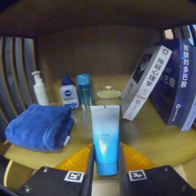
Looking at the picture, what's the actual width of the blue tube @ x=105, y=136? 3.4 cm
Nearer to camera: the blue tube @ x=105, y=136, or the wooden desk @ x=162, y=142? The blue tube is closer to the camera.
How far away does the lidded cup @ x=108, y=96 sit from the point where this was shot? 33.0 cm from the camera.
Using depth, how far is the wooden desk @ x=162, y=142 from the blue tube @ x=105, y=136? About 16.2 cm apart.
